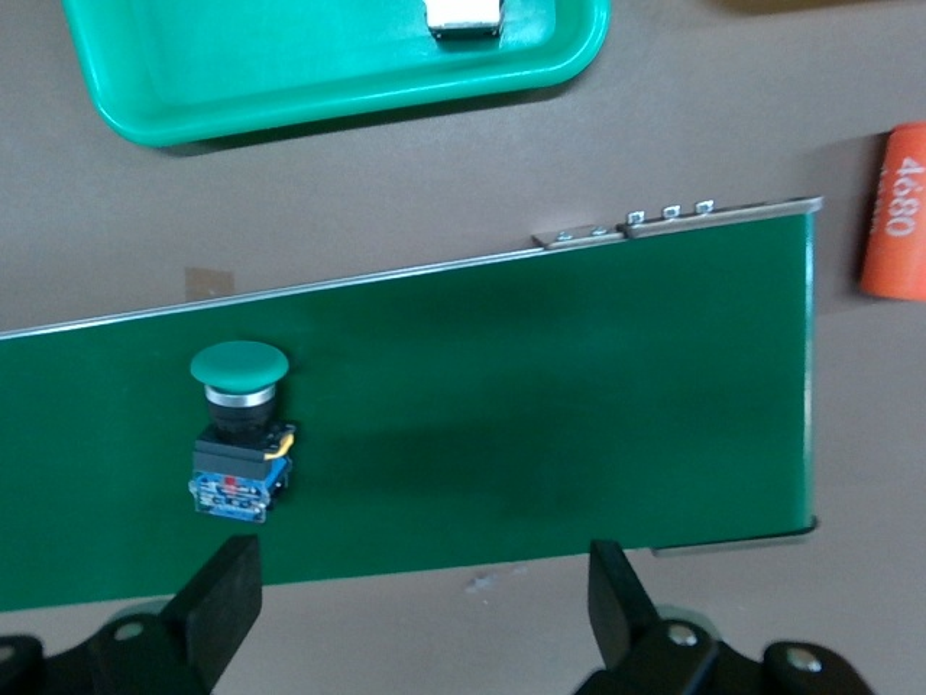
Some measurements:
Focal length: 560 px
<question>Along the tool's up/down axis, how far is the green-capped button @ (236, 365) from the gripper's pointing line?</question>
<answer>Roughly 4.3 centimetres up.</answer>
<question>Check: the green tray @ (178, 71) lies to the left of the end effector? True or false?</question>
<answer>True</answer>
<question>right of the claw: the green-capped button @ (236, 365)? True or false?</question>
<answer>False</answer>
<question>Tell me the along-axis distance from the gripper's tips to the green tray @ (178, 71).</question>
<answer>Around 15.0 centimetres to go.</answer>
<question>Suppose you drive the end effector forward by 4.8 centimetres. Would you still come up short of the green-capped button @ (236, 365)? True or false?</question>
<answer>True</answer>
